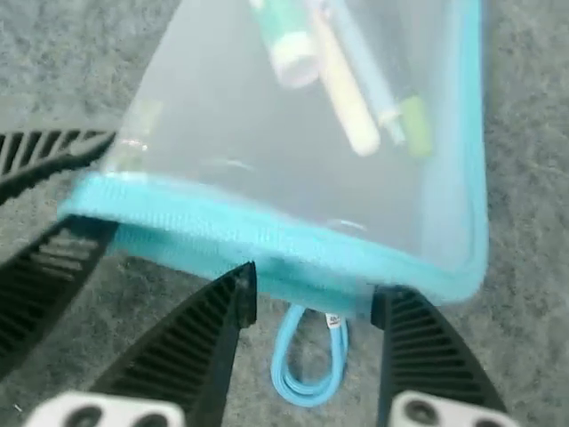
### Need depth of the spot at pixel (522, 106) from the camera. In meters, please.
0.218

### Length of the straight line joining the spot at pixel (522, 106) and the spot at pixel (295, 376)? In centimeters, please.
19.2

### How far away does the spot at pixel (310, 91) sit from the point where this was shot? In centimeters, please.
18.8

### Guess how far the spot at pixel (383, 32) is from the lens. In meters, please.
0.195

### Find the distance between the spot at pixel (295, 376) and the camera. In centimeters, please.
22.0

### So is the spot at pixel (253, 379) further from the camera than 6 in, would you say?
Yes

